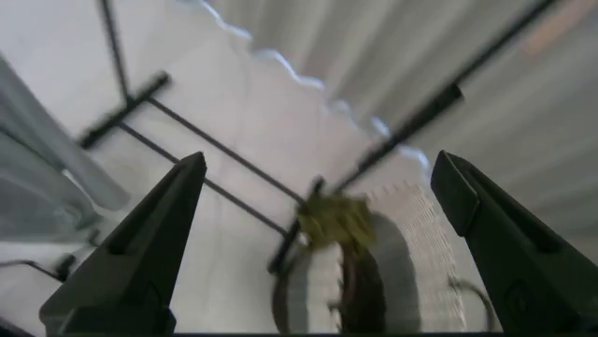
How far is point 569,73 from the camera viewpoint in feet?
2.88

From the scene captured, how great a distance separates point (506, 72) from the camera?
0.97m

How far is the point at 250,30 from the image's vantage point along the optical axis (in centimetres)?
133.3

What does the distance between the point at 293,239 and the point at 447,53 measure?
2.692 feet

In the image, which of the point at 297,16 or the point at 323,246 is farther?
the point at 297,16

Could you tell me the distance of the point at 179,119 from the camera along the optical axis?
1.09 meters

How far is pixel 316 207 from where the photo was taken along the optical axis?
637mm

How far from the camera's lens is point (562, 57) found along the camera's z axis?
0.88 metres

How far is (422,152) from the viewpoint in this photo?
1.39 m

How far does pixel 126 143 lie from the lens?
1.00m

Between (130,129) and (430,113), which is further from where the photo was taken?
(130,129)

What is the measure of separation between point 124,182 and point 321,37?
88.5 centimetres

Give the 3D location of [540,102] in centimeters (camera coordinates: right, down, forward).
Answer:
(79.0, -21.2, 96.3)

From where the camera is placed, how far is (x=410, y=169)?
1386mm

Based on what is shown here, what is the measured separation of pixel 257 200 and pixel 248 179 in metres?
0.09

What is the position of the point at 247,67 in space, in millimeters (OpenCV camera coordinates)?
(-220, -437, 1314)

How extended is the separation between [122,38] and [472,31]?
4.140 ft

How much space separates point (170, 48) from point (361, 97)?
2.687 ft

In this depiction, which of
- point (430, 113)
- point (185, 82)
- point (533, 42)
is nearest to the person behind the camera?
point (430, 113)

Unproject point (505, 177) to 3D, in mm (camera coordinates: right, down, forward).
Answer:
(869, 40, 1240)

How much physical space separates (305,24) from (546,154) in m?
1.03

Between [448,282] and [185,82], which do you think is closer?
[448,282]

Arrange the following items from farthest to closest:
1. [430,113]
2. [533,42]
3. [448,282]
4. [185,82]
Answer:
1. [185,82]
2. [533,42]
3. [448,282]
4. [430,113]
